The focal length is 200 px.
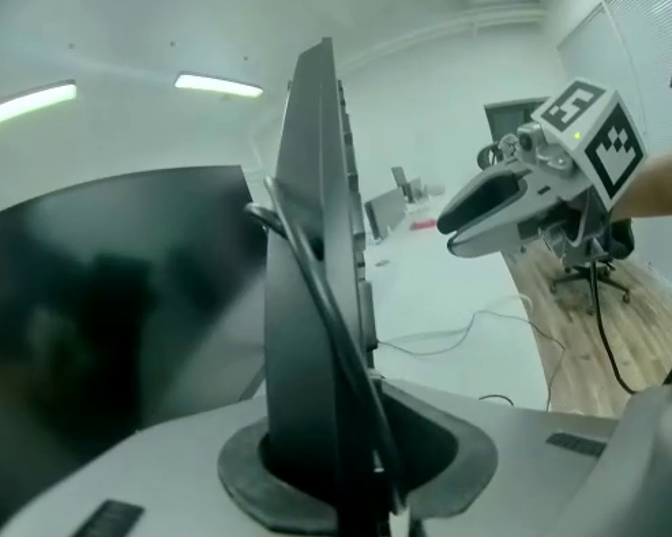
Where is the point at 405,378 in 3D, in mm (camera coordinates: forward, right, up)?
(338, 128, -204)

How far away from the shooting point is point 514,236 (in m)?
0.124

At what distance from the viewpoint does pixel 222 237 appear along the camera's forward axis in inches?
12.32

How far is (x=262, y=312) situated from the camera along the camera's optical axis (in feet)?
1.221

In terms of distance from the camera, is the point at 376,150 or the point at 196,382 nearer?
the point at 196,382

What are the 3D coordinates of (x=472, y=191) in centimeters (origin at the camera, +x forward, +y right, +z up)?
(18.3, 14.1, 8.3)

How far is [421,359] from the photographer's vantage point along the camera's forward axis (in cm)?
36.4

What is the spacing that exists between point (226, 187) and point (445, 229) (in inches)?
13.69

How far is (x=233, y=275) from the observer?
0.324 metres

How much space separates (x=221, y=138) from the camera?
3053 mm

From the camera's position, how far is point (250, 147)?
3.533 m

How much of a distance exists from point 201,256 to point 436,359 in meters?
0.442

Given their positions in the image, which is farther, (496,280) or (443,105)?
(443,105)

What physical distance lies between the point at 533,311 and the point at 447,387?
1.693m

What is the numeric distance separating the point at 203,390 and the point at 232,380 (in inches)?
2.06

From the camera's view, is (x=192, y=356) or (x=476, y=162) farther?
(x=476, y=162)

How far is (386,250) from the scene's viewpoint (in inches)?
41.87
